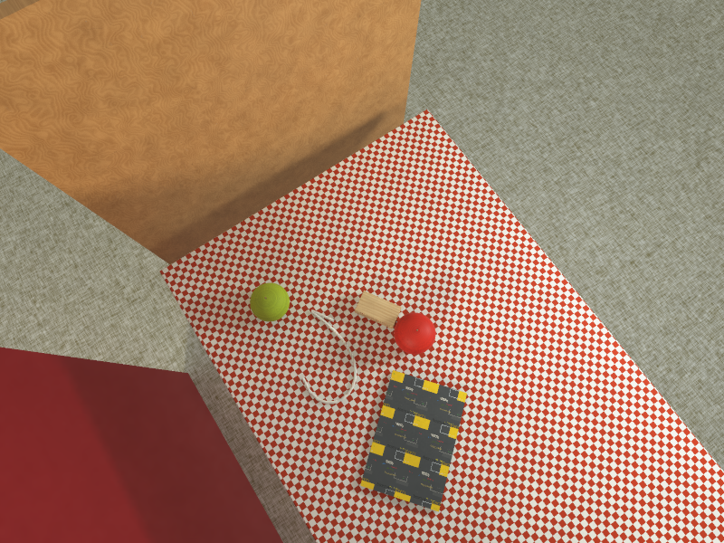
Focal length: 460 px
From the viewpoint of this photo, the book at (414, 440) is 0.863 metres away.
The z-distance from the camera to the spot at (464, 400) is 0.881 metres.
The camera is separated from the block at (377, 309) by 0.909 metres.
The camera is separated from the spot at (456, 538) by 0.828 metres.
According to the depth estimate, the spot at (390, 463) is 0.852 metres from the camera.
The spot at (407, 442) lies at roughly 0.861 metres from the camera.
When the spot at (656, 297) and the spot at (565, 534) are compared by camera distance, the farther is the spot at (656, 297).
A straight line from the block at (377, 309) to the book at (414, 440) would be 0.253 metres long.
